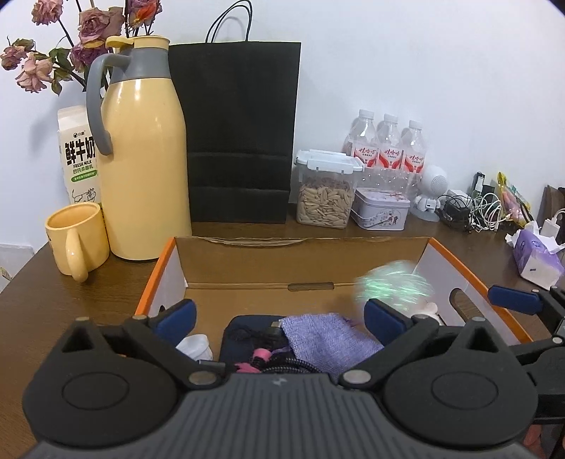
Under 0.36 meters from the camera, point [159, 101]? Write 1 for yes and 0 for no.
1

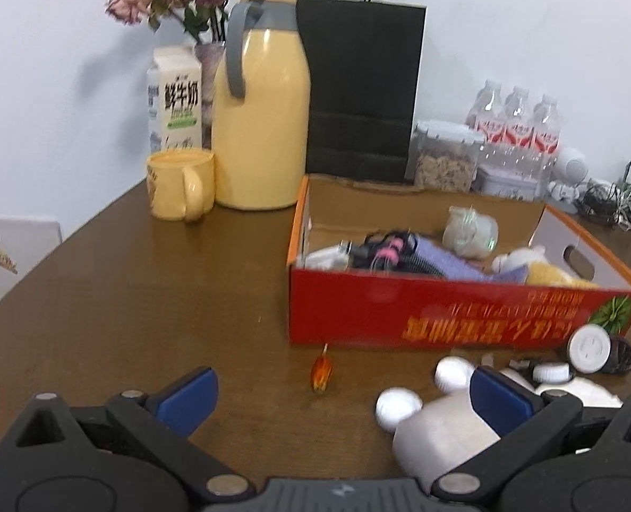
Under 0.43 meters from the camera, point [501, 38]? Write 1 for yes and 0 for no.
0

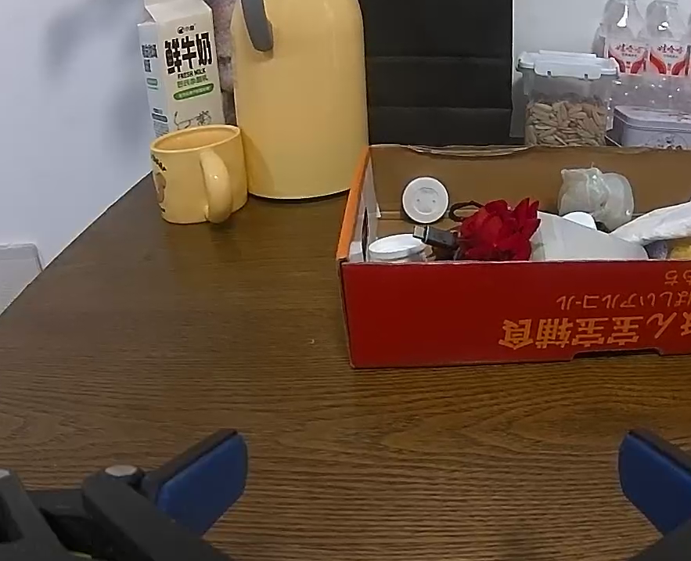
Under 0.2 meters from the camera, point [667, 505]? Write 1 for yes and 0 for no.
1

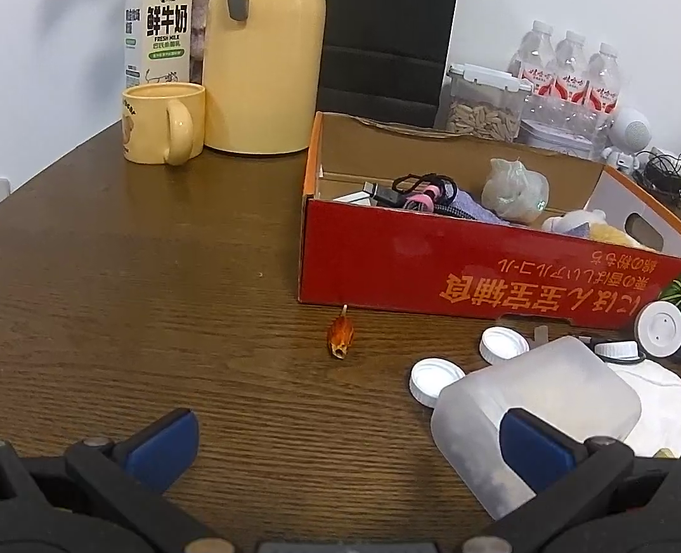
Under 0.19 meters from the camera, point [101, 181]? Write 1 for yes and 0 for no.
0

